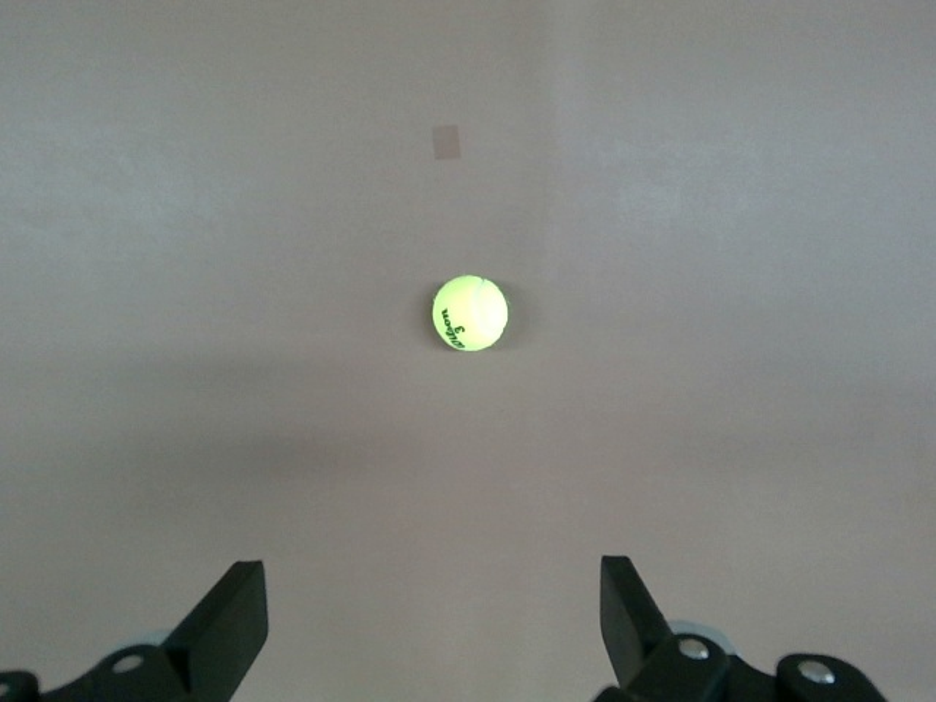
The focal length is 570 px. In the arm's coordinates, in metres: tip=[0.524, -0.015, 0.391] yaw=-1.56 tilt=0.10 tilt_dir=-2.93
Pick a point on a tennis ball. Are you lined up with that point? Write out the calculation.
Tennis ball: at (470, 306)
Spot straight below the gripper: (454, 347)
Gap right in the image ~ 0.016 m
Gap up in the image ~ 0.044 m
Image right, in the arm's axes = (cos(yaw), sin(yaw)) = (cos(-1.56), sin(-1.56)) = (0.011, -1.000)
Image up, in the arm's axes = (-sin(yaw), cos(yaw)) = (1.000, 0.011)
Move = gap right * image right + gap up * image up = 0.016 * (0.011, -1.000) + 0.044 * (1.000, 0.011) = (0.044, -0.016) m
Goal = tip + move = (0.524, -0.015) + (0.044, -0.016) = (0.568, -0.031) m
Distance to move = sqrt(0.044**2 + (-0.016)**2) = 0.047 m
Lined up (within 0.02 m)? 0.047 >= 0.02, so no
